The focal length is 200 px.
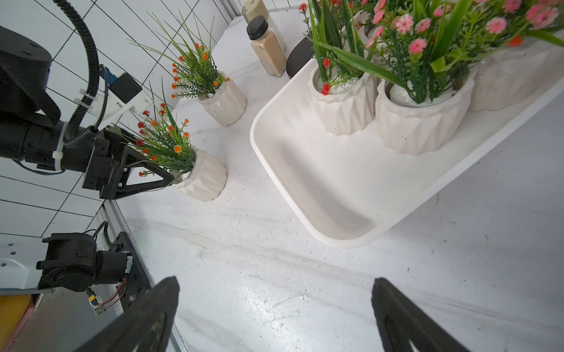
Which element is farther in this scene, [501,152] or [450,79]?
[501,152]

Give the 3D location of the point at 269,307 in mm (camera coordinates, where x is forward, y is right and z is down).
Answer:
(281, -7, 175)

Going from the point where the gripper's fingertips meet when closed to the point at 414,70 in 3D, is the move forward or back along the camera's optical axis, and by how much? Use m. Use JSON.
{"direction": "forward", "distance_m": 0.084}

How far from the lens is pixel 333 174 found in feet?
1.012

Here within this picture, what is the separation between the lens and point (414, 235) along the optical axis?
23.4 cm

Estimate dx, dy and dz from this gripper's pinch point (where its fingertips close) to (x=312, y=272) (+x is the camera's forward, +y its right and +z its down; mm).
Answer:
(176, 52, 74)

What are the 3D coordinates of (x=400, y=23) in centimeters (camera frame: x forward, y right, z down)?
(14.4, 9.2, -10.4)

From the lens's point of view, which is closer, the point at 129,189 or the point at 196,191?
the point at 129,189

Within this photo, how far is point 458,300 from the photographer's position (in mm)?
197

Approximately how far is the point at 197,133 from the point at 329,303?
1.572 feet

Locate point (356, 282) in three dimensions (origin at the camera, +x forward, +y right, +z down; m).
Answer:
(0.244, 0.101, 0.123)

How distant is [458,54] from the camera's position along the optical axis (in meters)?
0.152

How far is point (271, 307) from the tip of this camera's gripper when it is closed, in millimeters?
222

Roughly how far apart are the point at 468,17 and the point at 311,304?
299 millimetres

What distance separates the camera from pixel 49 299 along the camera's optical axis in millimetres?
575

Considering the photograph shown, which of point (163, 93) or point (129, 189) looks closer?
point (129, 189)

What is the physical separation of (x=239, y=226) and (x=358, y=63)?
0.290 metres

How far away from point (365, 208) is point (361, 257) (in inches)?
2.34

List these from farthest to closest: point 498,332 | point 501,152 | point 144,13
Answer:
point 144,13, point 501,152, point 498,332

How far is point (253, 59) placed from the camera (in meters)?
0.550

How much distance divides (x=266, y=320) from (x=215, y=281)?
0.369 feet

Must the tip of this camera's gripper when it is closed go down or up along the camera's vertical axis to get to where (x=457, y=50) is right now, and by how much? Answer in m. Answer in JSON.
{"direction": "up", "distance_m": 0.142}

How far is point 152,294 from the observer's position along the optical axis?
0.077 meters

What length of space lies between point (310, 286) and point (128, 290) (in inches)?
16.05

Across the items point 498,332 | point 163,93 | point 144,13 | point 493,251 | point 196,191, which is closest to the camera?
point 498,332

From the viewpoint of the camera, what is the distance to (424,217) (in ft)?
0.774

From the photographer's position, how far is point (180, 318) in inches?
13.58
